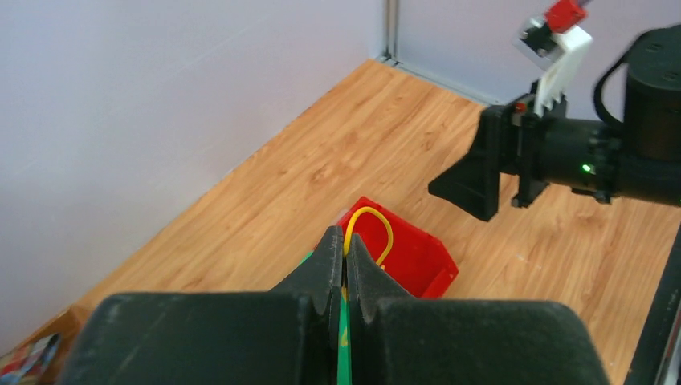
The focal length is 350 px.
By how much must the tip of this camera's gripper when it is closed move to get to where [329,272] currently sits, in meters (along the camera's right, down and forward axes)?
(-0.004, 0.003, -0.053)

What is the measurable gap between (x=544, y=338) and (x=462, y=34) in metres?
0.853

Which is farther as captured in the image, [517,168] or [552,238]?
[552,238]

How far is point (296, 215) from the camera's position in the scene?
0.628 metres

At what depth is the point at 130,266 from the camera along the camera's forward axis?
1.944 feet

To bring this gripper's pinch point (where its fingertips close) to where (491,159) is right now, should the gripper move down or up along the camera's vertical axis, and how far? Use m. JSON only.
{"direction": "up", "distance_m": 0.049}

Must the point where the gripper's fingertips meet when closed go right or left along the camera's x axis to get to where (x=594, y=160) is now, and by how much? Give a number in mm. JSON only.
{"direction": "right", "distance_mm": 185}

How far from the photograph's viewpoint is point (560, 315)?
3.4cm

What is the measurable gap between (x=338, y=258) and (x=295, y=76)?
0.663 m

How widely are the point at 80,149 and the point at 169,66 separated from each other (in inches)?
6.45

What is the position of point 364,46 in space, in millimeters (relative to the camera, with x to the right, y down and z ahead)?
(45, -364, 843)

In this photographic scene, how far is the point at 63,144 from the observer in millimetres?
441

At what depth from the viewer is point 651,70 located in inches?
7.49

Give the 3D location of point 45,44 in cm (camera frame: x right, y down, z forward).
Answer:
(-33.4, -16.8, 38.0)

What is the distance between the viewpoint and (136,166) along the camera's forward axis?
1.749 ft

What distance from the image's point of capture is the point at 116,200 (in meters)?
0.533

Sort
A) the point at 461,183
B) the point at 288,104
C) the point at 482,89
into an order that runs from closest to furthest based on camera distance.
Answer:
the point at 461,183 < the point at 288,104 < the point at 482,89

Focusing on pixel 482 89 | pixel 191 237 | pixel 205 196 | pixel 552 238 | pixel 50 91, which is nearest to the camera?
pixel 50 91

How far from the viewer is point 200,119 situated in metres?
0.583

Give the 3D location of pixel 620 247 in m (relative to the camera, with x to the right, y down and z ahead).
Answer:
(0.437, 0.082, 0.547)

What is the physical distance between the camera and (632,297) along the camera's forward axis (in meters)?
0.502

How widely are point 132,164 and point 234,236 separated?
19.7 centimetres

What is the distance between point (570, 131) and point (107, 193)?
0.593 m

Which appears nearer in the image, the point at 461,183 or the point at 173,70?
the point at 461,183

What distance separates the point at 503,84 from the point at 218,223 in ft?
2.234

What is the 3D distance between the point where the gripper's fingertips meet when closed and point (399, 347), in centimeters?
11.8

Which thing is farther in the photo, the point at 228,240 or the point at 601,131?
the point at 228,240
